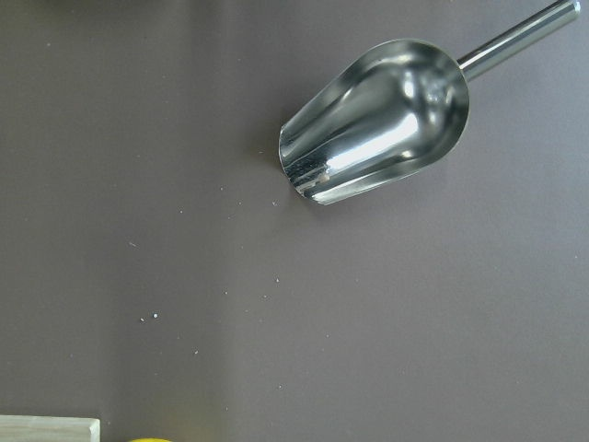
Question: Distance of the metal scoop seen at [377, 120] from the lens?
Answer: Roughly 327 millimetres from the viewpoint.

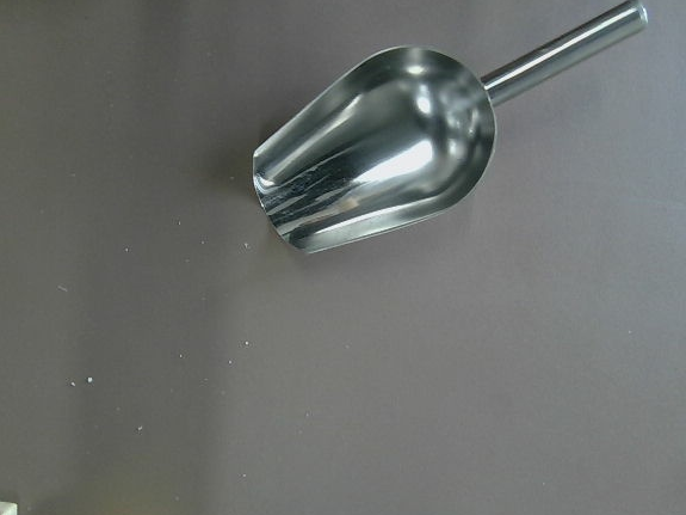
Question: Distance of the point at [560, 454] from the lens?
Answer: Roughly 368 millimetres from the viewpoint.

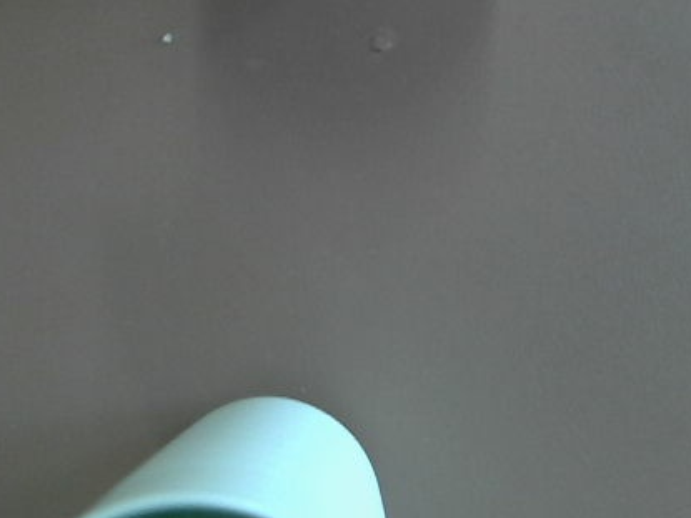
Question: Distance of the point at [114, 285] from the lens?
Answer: Roughly 215 millimetres from the viewpoint.

